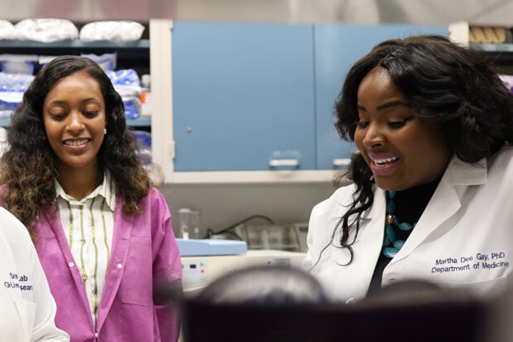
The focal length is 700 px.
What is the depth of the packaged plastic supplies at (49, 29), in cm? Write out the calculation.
Edges: (13, 30), (78, 30)
Physical size ≈ 27.2 cm
Size in pixels = 78 - 13 = 65 px
Depth = focal length × physical size / size in pixels = 700 × 27.2 / 65 = 292.9 cm
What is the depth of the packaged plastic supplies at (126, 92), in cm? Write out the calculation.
Edges: (115, 89), (142, 91)
Physical size ≈ 11.9 cm
Size in pixels = √((142 - 115)² + (91 - 89)²) = 27 px
Depth = focal length × physical size / size in pixels = 700 × 11.9 / 27 = 308.5 cm
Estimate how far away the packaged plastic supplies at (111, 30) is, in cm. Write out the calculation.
Edges: (79, 31), (143, 31)
Physical size ≈ 27.3 cm
Size in pixels = 143 - 79 = 64 px
Depth = focal length × physical size / size in pixels = 700 × 27.3 / 64 = 298.6 cm
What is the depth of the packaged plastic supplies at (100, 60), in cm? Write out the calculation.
Edges: (81, 55), (116, 54)
Physical size ≈ 14.9 cm
Size in pixels = √((116 - 81)² + (55 - 54)²) = 35 px
Depth = focal length × physical size / size in pixels = 700 × 14.9 / 35 = 298.0 cm
